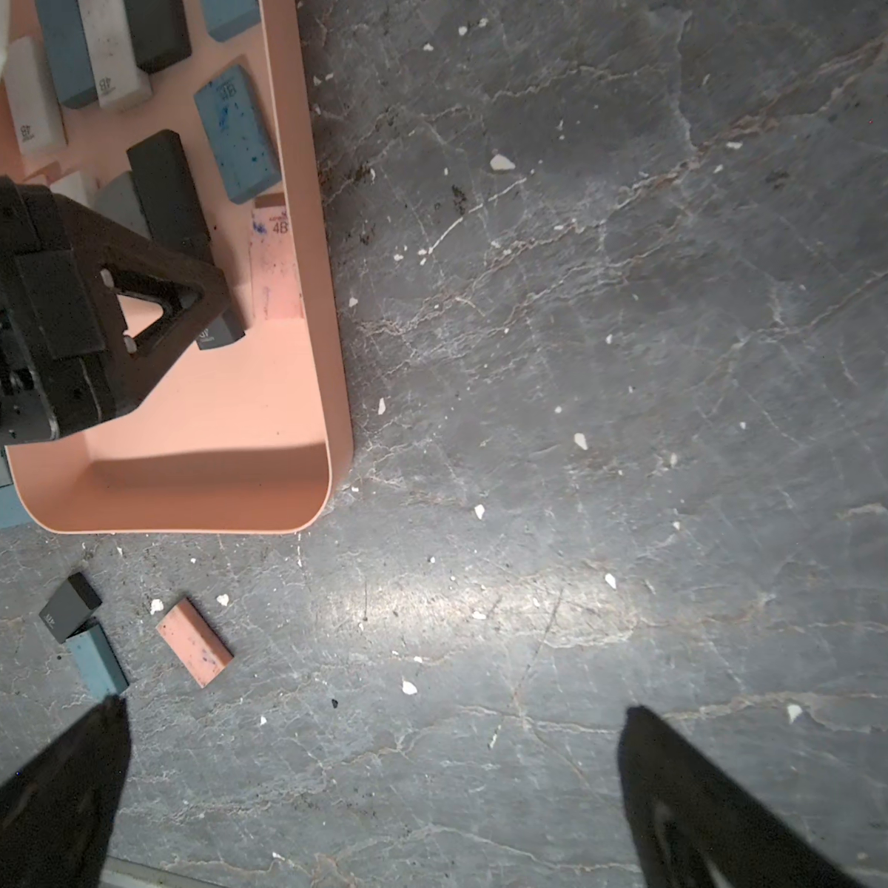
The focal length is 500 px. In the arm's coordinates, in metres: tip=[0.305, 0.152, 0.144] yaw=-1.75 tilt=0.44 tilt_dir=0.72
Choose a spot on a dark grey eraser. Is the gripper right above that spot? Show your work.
Dark grey eraser: pixel (72, 602)
Going straight down, the gripper lands at: (491, 507)
Offset right in the image ≈ -0.258 m
Offset up in the image ≈ -0.086 m
Image right, in the arm's axes = (cos(yaw), sin(yaw)) = (cos(-1.75), sin(-1.75)) = (-0.178, -0.984)
Image up, in the arm's axes = (-sin(yaw), cos(yaw)) = (0.984, -0.178)
Move = offset right · image right + offset up · image up = -0.258 · (-0.178, -0.984) + (-0.086) · (0.984, -0.178) = (-0.039, 0.269) m
Target = tip + move = (0.305, 0.152) + (-0.039, 0.269) = (0.266, 0.421) m
Distance to move = √((-0.039)² + 0.269²) = 0.272 m
Lined up (within 0.02 m)? 0.272 ≥ 0.02, so no
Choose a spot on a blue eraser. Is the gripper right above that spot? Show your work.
Blue eraser: pixel (245, 155)
Going straight down, the gripper lands at: (491, 507)
Offset right in the image ≈ -0.109 m
Offset up in the image ≈ 0.140 m
Image right, in the arm's axes = (cos(yaw), sin(yaw)) = (cos(-1.75), sin(-1.75)) = (-0.178, -0.984)
Image up, in the arm's axes = (-sin(yaw), cos(yaw)) = (0.984, -0.178)
Move = offset right · image right + offset up · image up = -0.109 · (-0.178, -0.984) + 0.140 · (0.984, -0.178) = (0.157, 0.082) m
Target = tip + move = (0.305, 0.152) + (0.157, 0.082) = (0.462, 0.234) m
Distance to move = √(0.157² + 0.082²) = 0.177 m
Lined up (within 0.02 m)? 0.177 ≥ 0.02, so no
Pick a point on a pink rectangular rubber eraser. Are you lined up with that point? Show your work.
Pink rectangular rubber eraser: pixel (186, 630)
Going straight down, the gripper lands at: (491, 507)
Offset right in the image ≈ -0.169 m
Offset up in the image ≈ -0.087 m
Image right, in the arm's axes = (cos(yaw), sin(yaw)) = (cos(-1.75), sin(-1.75)) = (-0.178, -0.984)
Image up, in the arm's axes = (-sin(yaw), cos(yaw)) = (0.984, -0.178)
Move = offset right · image right + offset up · image up = -0.169 · (-0.178, -0.984) + (-0.087) · (0.984, -0.178) = (-0.056, 0.182) m
Target = tip + move = (0.305, 0.152) + (-0.056, 0.182) = (0.249, 0.334) m
Distance to move = √((-0.056)² + 0.182²) = 0.190 m
Lined up (within 0.02 m)? 0.190 ≥ 0.02, so no
